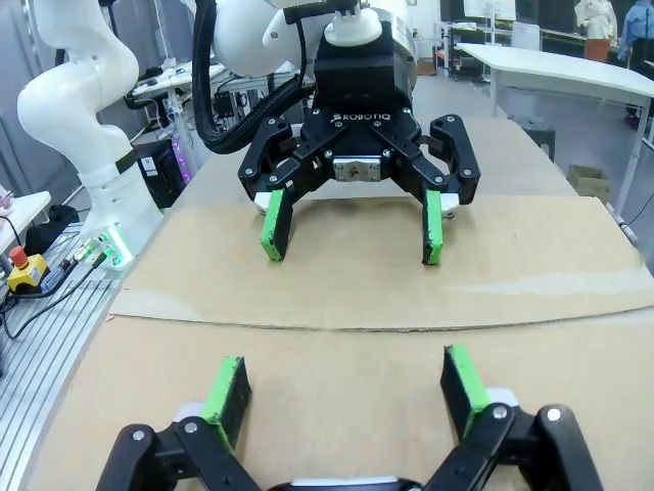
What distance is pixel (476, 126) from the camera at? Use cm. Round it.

64 cm

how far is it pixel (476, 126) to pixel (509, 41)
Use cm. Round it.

491 cm

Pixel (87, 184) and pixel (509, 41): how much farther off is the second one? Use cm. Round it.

355 cm

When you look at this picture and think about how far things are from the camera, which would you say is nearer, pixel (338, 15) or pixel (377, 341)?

Pixel (377, 341)

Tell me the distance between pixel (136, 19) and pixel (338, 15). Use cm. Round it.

458 cm

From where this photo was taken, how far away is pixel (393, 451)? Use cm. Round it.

12 cm

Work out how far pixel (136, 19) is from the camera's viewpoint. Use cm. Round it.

326 cm

